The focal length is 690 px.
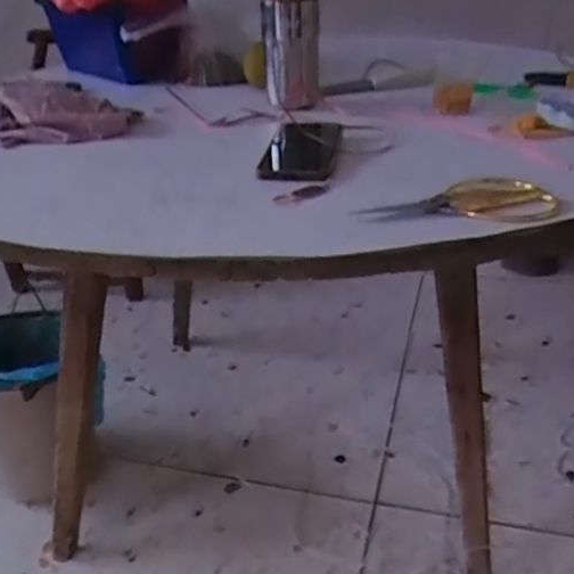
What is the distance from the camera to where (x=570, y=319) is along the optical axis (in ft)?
5.202

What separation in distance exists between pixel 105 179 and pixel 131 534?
60.5 centimetres

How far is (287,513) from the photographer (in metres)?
1.122

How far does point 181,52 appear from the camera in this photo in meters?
1.177

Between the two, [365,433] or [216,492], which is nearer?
[216,492]

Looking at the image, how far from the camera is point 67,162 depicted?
855mm

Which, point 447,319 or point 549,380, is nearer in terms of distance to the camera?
point 447,319

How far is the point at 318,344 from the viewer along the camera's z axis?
1.514 meters

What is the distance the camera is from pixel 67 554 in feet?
3.459

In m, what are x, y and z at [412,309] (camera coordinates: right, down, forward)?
(0.266, 0.047, 1.452)

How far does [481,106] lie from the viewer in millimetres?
1036

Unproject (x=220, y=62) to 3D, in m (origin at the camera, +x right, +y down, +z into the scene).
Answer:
(-0.116, -0.391, 1.206)

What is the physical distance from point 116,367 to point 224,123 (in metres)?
0.808

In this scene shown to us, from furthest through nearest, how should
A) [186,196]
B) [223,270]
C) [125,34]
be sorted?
[125,34], [186,196], [223,270]

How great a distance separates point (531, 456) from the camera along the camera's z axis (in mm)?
1219

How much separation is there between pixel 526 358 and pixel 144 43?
0.998 m

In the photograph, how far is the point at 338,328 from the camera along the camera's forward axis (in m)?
1.527

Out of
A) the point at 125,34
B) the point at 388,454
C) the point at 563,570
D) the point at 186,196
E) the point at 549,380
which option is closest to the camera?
the point at 186,196

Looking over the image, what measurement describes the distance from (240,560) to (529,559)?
0.431m

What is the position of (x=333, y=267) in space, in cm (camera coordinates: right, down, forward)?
(3.6, -1.5, 53.8)

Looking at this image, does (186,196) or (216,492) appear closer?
(186,196)

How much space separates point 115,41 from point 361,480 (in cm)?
83.4

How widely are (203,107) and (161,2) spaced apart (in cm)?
21.9
